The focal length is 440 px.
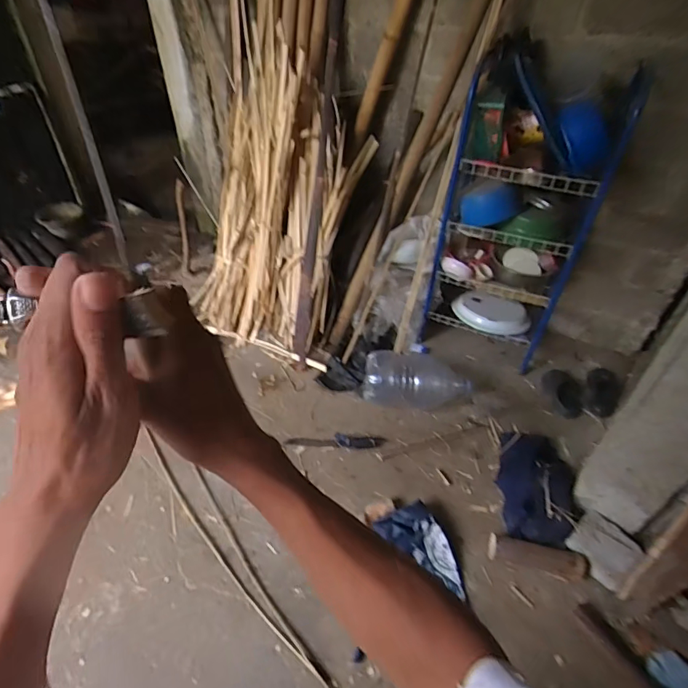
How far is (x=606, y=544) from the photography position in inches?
57.31

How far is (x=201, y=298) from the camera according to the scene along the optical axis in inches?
90.96

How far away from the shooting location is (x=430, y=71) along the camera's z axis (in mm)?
1707

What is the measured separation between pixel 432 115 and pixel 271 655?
193.7cm

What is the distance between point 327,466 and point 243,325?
894 mm

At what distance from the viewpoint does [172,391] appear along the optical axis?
27.9cm

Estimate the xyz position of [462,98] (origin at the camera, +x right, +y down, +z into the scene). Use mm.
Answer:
(445, -923, 1646)

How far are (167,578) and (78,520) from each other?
1407 millimetres

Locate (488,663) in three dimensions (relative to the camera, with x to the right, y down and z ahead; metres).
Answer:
(0.095, 0.211, 0.289)

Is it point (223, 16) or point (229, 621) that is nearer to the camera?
point (229, 621)

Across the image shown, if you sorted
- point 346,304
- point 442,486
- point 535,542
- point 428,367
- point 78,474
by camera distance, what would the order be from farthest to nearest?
point 346,304, point 428,367, point 442,486, point 535,542, point 78,474

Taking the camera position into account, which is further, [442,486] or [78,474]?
[442,486]

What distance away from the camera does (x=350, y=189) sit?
193.9 cm

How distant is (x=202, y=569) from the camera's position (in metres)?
1.423

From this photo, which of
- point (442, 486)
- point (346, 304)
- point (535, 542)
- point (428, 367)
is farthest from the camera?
point (346, 304)

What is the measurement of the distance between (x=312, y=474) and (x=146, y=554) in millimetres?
618

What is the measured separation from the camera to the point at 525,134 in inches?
62.87

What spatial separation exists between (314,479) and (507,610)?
76.4 centimetres

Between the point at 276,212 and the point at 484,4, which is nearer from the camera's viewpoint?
the point at 484,4

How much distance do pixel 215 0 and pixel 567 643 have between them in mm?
2871

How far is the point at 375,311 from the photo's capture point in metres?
2.216

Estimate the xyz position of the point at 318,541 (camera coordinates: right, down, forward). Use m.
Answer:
(-0.017, 0.135, 0.300)

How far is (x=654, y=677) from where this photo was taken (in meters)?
1.231
